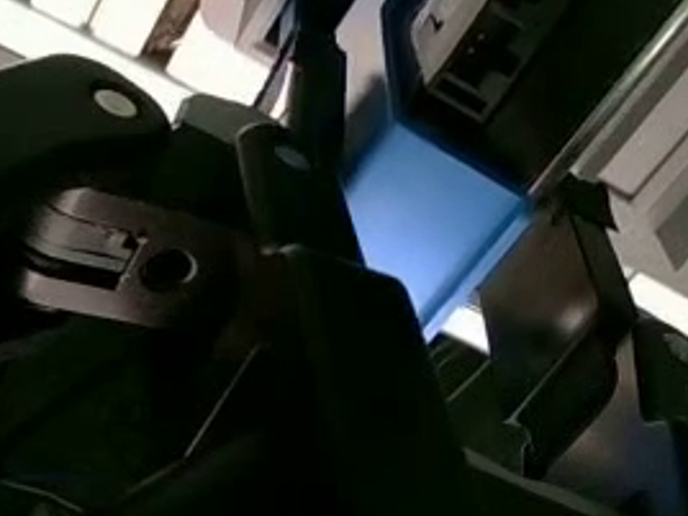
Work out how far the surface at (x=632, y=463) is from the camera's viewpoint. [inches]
4.0 in
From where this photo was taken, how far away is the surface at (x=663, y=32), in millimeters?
117 mm
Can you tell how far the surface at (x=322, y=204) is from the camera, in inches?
4.3 in
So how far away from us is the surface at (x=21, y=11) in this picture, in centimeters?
27.3 cm
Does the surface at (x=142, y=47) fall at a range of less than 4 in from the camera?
no
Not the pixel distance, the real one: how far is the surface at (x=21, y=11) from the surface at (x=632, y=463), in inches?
8.8 in
